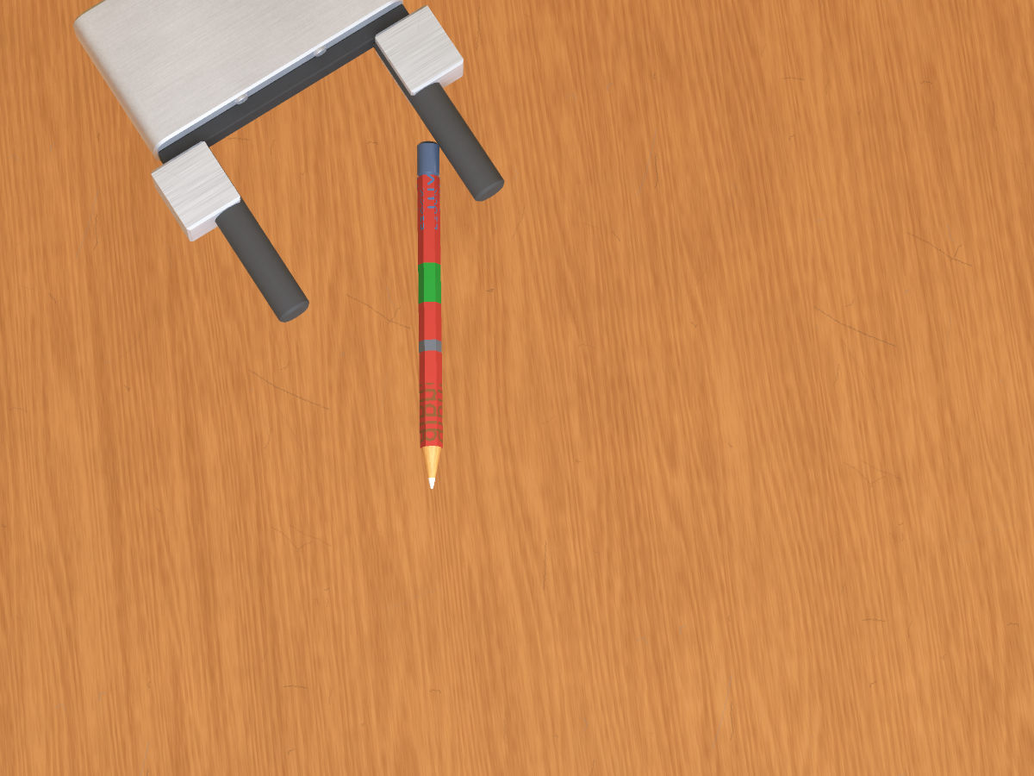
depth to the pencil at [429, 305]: 1.33m
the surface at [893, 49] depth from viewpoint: 2.42m
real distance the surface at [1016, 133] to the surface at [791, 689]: 0.40m
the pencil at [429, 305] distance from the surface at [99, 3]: 0.17m
